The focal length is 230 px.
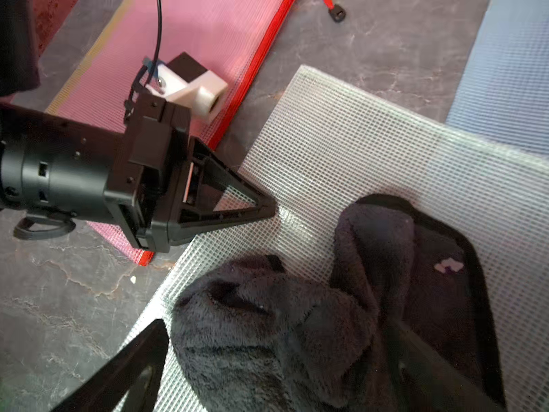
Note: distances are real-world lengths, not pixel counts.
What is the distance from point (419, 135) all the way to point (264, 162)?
0.418 ft

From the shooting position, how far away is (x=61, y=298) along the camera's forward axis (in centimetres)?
23.0

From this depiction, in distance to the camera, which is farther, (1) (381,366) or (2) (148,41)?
(2) (148,41)

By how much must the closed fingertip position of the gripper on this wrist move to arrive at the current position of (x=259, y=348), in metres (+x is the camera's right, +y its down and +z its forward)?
(-0.010, 0.031, 0.045)

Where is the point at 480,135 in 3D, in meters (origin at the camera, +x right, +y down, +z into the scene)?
(0.152, -0.049, 0.169)

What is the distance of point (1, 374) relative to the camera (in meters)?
0.226

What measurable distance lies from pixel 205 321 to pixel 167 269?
0.079m

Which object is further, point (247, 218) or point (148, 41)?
point (148, 41)

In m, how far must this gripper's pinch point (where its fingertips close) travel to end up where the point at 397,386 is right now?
0.047

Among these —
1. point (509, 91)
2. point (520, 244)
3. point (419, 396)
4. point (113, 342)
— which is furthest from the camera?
point (113, 342)

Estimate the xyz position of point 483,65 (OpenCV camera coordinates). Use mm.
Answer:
(166, -104, 181)

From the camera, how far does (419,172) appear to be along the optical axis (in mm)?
174

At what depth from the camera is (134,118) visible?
12.6 centimetres

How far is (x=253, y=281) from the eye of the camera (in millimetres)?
157

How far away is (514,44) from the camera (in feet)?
0.589

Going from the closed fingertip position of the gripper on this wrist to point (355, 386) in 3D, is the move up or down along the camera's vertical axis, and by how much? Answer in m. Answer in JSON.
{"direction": "down", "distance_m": 0.044}

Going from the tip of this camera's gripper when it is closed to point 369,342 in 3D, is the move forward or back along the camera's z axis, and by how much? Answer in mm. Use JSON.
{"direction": "forward", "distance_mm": 36}

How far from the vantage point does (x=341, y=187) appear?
186mm

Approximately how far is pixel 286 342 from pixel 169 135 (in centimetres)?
12.9

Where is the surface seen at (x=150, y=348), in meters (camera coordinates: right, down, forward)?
(-0.045, 0.049, 0.085)

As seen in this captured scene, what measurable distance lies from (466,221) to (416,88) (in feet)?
0.352

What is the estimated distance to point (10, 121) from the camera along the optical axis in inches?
4.83

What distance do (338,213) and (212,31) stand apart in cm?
24.4

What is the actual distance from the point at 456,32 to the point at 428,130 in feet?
0.300

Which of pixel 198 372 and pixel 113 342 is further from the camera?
pixel 113 342

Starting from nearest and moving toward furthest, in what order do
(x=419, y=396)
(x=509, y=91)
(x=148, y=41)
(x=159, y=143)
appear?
(x=419, y=396)
(x=159, y=143)
(x=509, y=91)
(x=148, y=41)

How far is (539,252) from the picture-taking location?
0.144 meters
